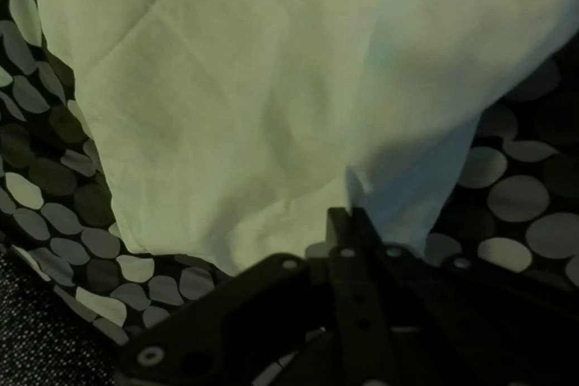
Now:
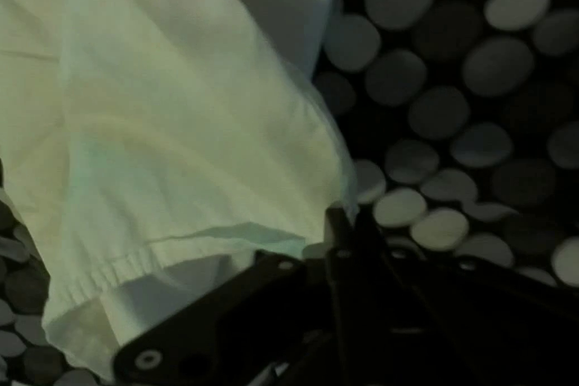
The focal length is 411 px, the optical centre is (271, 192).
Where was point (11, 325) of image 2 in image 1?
[78, 235]
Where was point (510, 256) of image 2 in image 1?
[547, 198]
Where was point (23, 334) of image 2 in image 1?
[87, 246]
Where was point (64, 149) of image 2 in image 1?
[126, 63]
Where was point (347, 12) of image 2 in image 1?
out of view
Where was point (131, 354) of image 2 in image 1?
on the gripper
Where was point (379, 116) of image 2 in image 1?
hidden
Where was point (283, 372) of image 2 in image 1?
on the gripper
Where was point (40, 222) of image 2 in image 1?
[103, 133]
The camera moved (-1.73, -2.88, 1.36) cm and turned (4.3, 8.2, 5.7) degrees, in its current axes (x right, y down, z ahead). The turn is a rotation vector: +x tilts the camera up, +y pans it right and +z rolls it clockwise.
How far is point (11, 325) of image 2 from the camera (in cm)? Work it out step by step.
In image 1: (78, 235)
Lens distortion: small
Corrected for the turn = (78, 235) rotated by (-4.3, -8.2, -5.7) degrees = (5, 295)
Shift in y = 295 - 325 = -30 px
Pixels from centre = 295 - 192 = 103 px
Depth = (focal length * move down - pixels from centre * move ahead) / shift = (411 * (-2.88) - 103 * 1.36) / (-30) = (-1183.68 - 140.08) / (-30) = -1323.76 / (-30) = 44.1 cm
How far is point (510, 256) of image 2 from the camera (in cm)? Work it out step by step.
In image 1: (547, 198)
Lens distortion: small
Corrected for the turn = (547, 198) rotated by (-4.3, -8.2, -5.7) degrees = (470, 205)
Shift in y = 205 - 256 = -51 px
Pixels from centre = 205 - 192 = 13 px
Depth = (focal length * move down - pixels from centre * move ahead) / shift = (411 * (-2.88) - 13 * 1.36) / (-51) = (-1183.68 - 17.68) / (-51) = -1201.36 / (-51) = 23.6 cm
